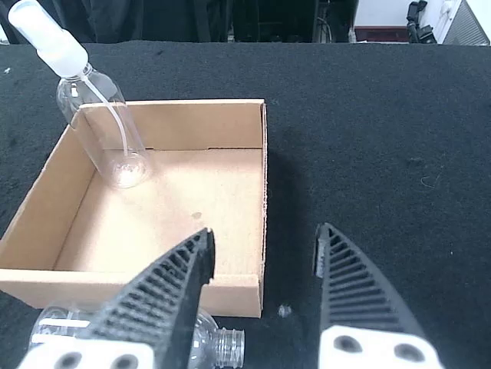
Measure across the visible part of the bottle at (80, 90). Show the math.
Physical span ≈ 3.4 cm
Opposite edges: (58, 104), (106, 75)
Span in the image = sqrt((106 - 58)^2 + (104 - 75)^2) = 56 px
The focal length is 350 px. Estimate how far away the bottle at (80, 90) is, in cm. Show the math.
Distance from the camera = focal length * physical span / span in the image = 350 * 3.4 / 56 = 21.2 cm
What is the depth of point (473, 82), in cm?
31.6
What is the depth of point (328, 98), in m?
0.32
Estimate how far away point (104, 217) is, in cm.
25.9
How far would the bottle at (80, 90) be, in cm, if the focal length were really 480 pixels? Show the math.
Distance from the camera = focal length * physical span / span in the image = 480 * 3.4 / 56 = 29.1 cm
